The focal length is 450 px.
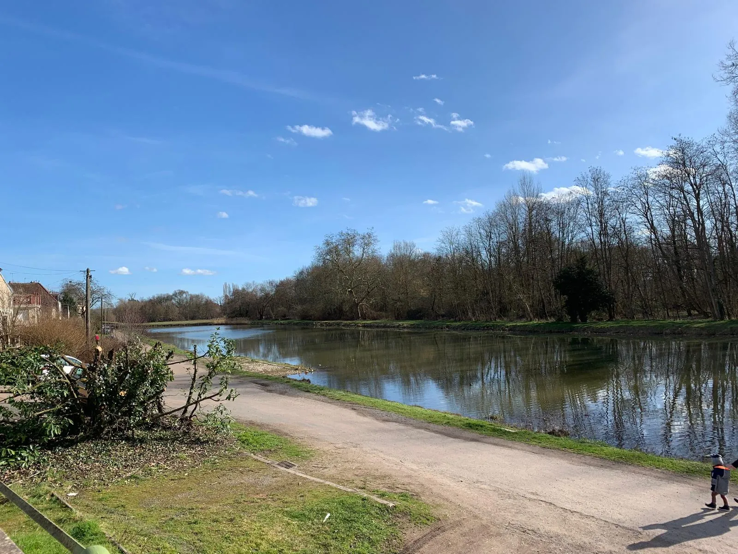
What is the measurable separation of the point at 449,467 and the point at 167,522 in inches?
168

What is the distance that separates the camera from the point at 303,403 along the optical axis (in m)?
13.7

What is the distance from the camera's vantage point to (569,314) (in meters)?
41.2

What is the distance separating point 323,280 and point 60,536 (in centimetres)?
7350

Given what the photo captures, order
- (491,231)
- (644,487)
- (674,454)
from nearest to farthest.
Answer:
(644,487) → (674,454) → (491,231)

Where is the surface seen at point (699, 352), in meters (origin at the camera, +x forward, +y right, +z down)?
(22.17, 16.15, 3.66)

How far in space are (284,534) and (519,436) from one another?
639cm

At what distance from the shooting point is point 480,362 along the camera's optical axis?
78.0ft

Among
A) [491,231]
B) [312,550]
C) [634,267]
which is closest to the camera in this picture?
[312,550]

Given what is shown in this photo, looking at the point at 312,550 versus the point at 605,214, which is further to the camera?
the point at 605,214

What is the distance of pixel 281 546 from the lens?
170 inches

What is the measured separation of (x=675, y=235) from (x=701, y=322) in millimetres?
9034

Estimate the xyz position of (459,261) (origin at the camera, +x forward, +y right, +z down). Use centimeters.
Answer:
(5753, 1147, -196)

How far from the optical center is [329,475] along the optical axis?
6691mm

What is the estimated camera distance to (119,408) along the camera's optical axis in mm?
7691

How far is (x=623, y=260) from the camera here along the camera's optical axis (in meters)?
42.7

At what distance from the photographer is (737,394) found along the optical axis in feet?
43.2

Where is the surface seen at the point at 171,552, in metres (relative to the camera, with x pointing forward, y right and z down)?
(4.02, -1.74, 2.44)

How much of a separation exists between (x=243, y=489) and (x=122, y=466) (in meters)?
2.07

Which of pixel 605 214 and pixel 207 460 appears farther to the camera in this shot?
pixel 605 214

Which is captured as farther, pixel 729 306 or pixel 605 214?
pixel 605 214

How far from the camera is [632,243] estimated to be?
137 feet

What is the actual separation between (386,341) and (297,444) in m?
32.3
